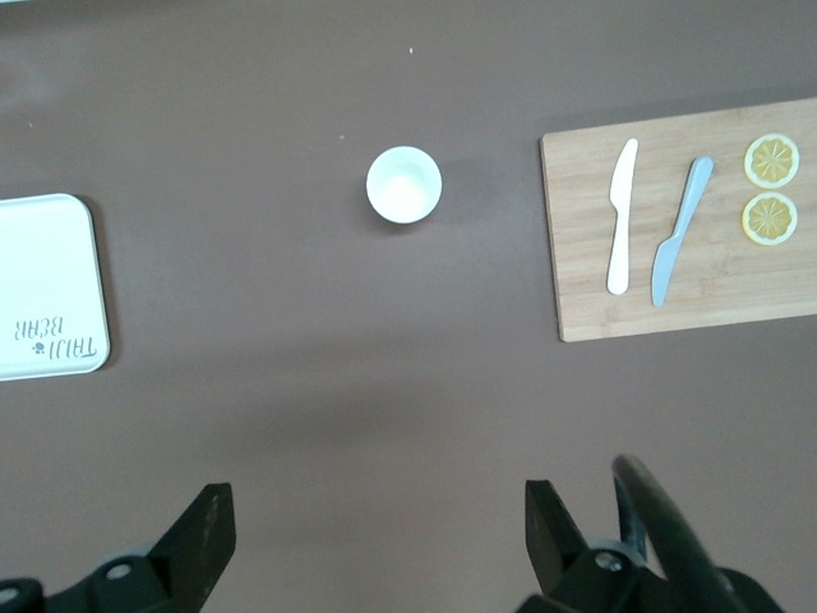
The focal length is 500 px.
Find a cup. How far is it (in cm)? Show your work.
Position in the image: (404, 179)
Edge pixels: (404, 146), (404, 222)
Size in pixels = 222 - 146 = 76 px
True size: about 7.8 cm
Distance from the camera = focal length * true size / size in pixels = 500 * 7.8 / 76 = 51.3 cm
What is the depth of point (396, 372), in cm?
59.7
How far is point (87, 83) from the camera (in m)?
0.589
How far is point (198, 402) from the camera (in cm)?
61.4
